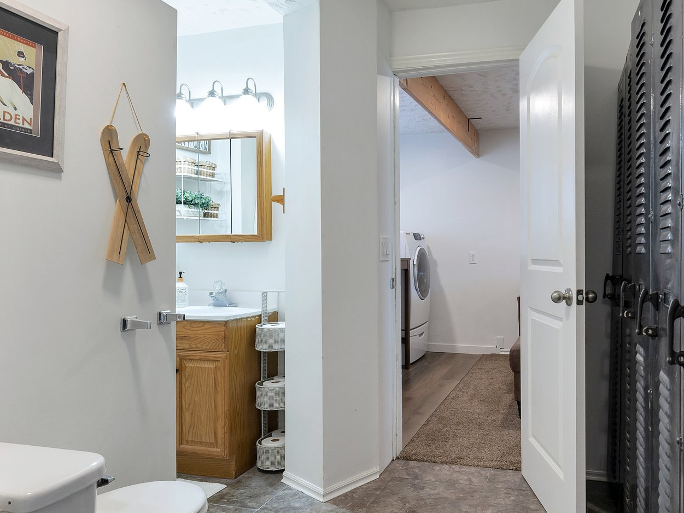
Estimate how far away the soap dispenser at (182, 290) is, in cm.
315.4
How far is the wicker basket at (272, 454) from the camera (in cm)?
295.9
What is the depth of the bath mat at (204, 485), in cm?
276.8
